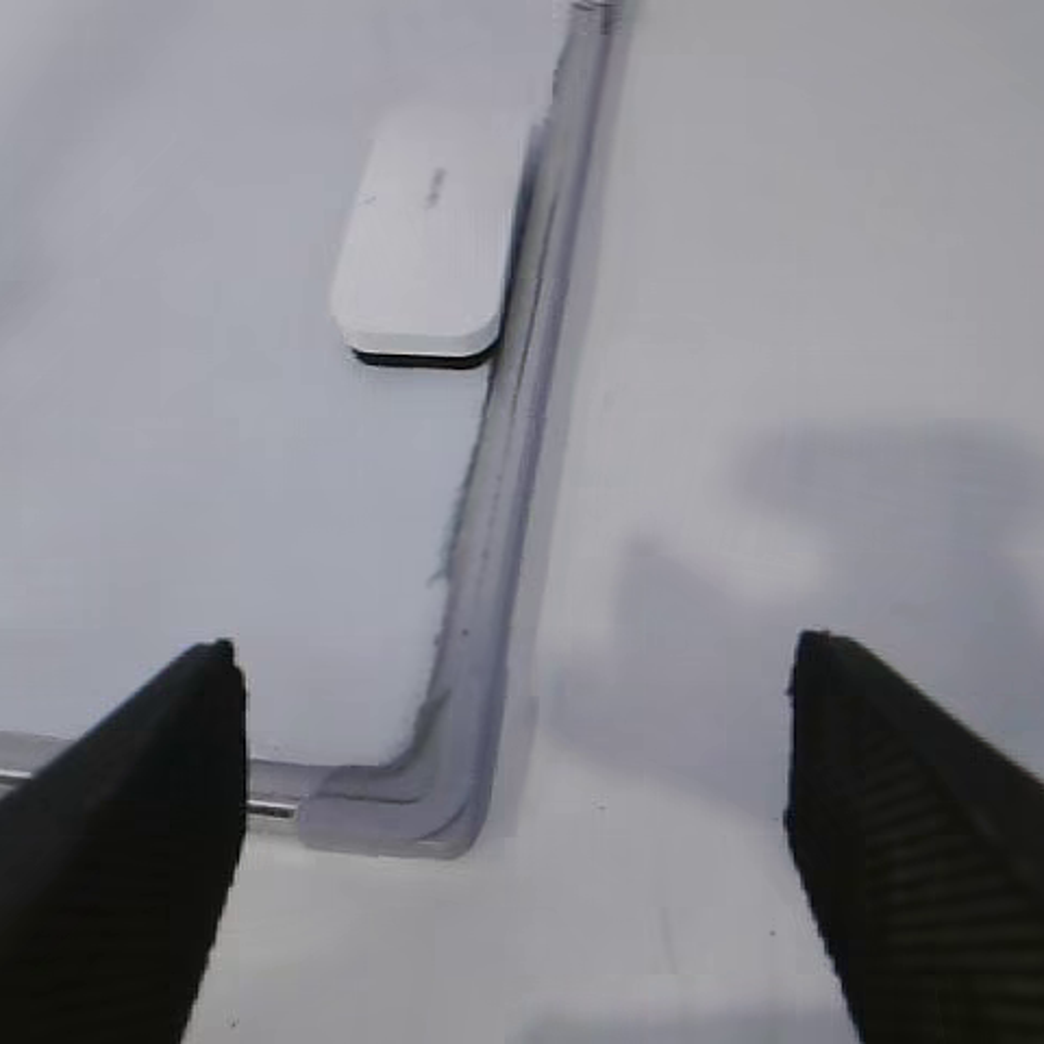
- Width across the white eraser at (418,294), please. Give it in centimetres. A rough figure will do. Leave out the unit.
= 6
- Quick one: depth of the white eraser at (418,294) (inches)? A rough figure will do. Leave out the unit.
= 16
